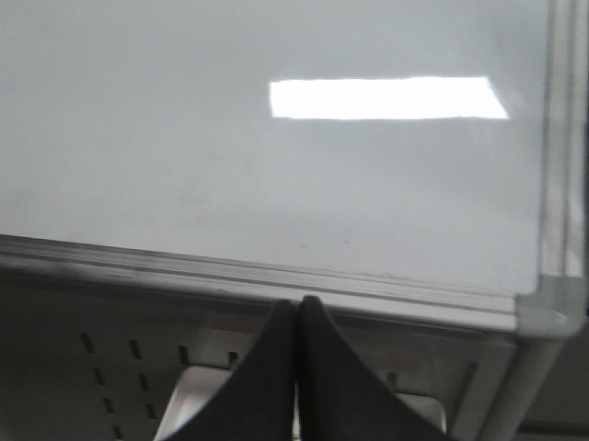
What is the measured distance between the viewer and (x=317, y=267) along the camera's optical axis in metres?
0.23

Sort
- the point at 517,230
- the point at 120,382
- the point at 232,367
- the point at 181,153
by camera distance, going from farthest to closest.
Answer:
the point at 120,382 → the point at 232,367 → the point at 181,153 → the point at 517,230

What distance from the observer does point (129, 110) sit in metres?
0.26

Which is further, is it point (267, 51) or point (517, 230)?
point (267, 51)

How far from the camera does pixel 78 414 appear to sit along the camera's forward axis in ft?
1.38

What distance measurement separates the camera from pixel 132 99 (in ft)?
0.87

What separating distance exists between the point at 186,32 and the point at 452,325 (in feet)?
0.73

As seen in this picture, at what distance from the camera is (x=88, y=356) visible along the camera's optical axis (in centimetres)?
36.5

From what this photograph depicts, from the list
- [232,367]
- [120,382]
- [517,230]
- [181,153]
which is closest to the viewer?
[517,230]

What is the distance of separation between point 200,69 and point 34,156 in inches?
4.23

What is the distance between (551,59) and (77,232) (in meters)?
0.28

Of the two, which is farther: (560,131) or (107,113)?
(107,113)

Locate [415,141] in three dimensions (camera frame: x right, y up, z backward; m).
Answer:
(0.064, 0.038, -0.247)

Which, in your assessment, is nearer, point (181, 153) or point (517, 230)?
point (517, 230)

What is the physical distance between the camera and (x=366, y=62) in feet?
0.85

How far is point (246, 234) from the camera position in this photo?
9.48 inches

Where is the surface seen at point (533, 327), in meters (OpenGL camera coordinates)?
(0.111, -0.055, -0.214)

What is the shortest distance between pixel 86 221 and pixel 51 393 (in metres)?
0.25

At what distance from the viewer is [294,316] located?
10.1cm

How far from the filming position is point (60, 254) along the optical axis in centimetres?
24.4

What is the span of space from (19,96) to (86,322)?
16.3 cm

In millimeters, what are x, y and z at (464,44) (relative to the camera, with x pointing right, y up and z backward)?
(94, 94, -256)

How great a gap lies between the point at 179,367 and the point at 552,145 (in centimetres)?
30.2
